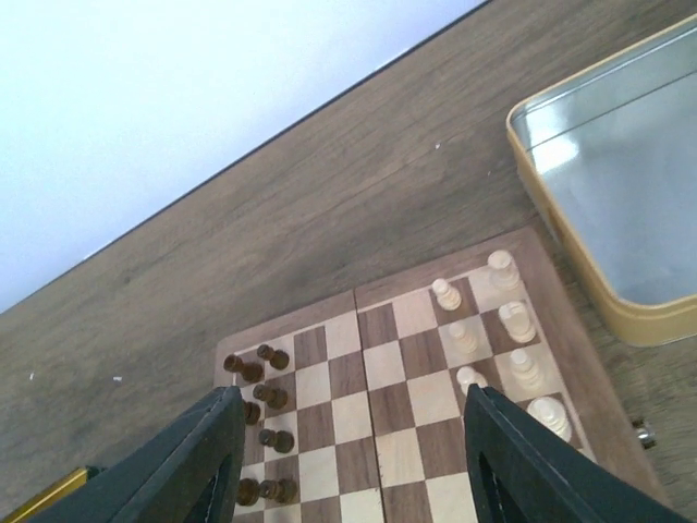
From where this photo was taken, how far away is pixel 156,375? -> About 0.446 m.
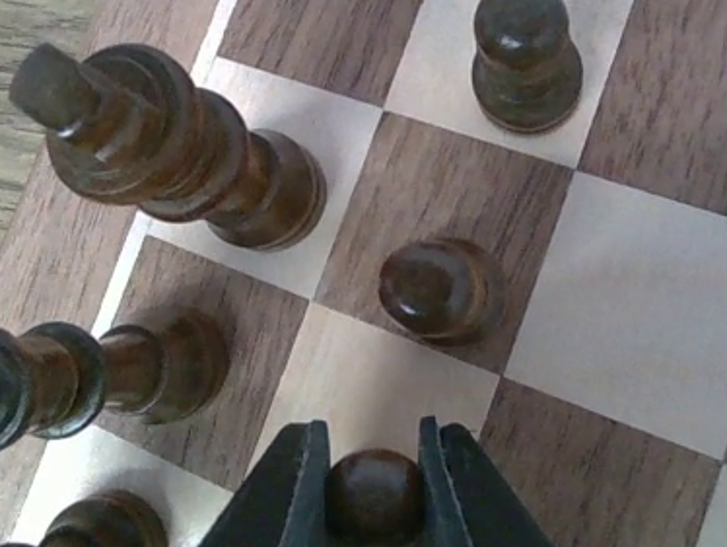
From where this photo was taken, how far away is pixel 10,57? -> About 0.159 m.
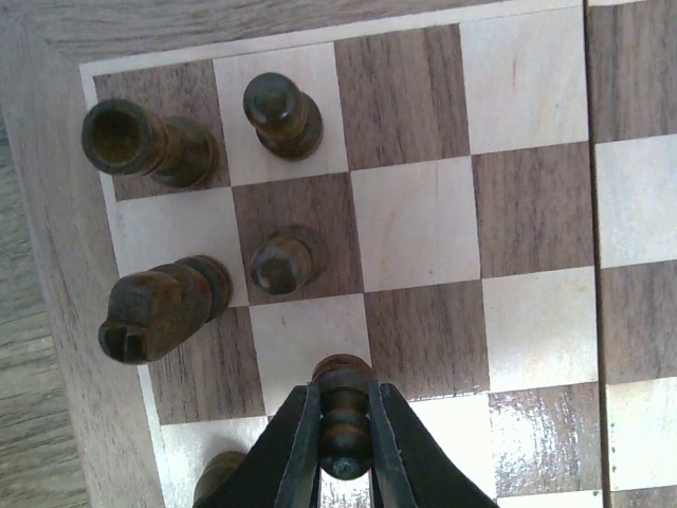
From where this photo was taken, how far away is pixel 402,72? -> About 0.098 m.
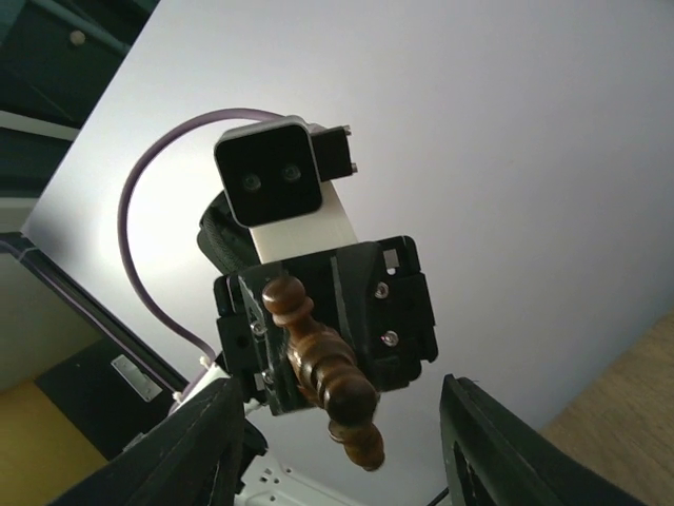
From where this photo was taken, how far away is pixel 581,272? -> About 0.652 m.
